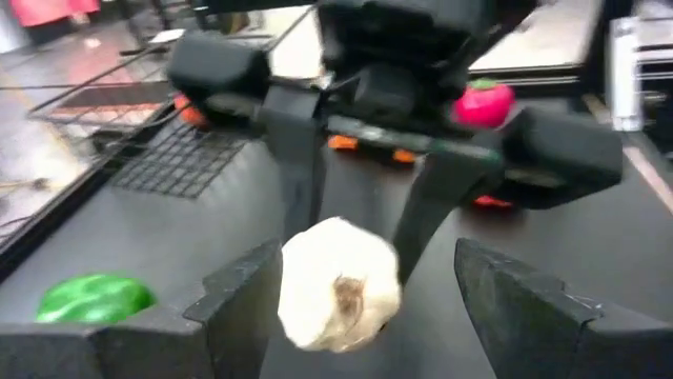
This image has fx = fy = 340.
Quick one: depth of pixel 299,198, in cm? approximately 14.2 cm
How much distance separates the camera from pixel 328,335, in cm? approximately 10.5 cm
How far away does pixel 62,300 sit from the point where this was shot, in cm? approximately 25.2 cm
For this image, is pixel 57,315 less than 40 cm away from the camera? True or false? true
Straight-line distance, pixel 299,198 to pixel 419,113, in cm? approximately 6.1 cm
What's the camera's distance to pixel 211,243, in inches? approximately 14.8 in
